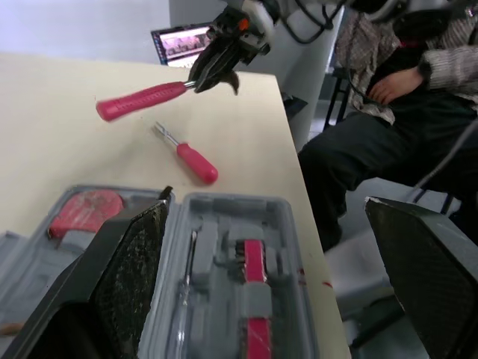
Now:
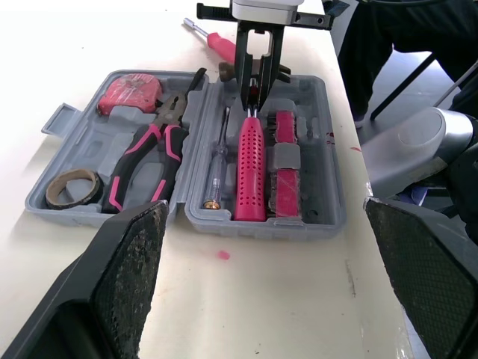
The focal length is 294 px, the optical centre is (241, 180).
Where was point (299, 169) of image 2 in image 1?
[270, 318]
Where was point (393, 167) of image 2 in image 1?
[358, 281]
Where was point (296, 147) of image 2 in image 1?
[267, 288]
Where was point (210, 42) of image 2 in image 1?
[180, 153]
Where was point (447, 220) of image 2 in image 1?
on the gripper
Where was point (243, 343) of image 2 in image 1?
out of view
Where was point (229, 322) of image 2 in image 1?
out of view
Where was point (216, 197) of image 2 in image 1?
[180, 357]
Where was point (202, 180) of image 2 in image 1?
[165, 334]
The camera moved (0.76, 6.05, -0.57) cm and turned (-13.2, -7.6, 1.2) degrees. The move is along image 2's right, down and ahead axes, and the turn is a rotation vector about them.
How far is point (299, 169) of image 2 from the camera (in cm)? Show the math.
Match in image 1: (270, 318)
Lens distortion: small
Without the rotation = (270, 318) rotated by (13.2, 7.6, -1.2) degrees = (309, 243)
Shift in y = 243 − 169 = 74 px
Pixels from centre = 243 − 180 = 63 px
Depth = (focal length × move down − pixels from centre × move ahead) / shift = (294 × 6.05 − 63 × (-0.57)) / 74 = (1778.7 − (-35.91)) / 74 = 1814.61 / 74 = 24.5 cm
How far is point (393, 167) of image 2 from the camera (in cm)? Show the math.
Match in image 1: (358, 281)
Lens distortion: small
Without the rotation = (358, 281) rotated by (13.2, 7.6, -1.2) degrees = (400, 211)
Shift in y = 211 − 167 = 44 px
Pixels from centre = 211 − 180 = 31 px
Depth = (focal length × move down − pixels from centre × move ahead) / shift = (294 × 6.05 − 31 × (-0.57)) / 44 = (1778.7 − (-17.67)) / 44 = 1796.37 / 44 = 40.8 cm
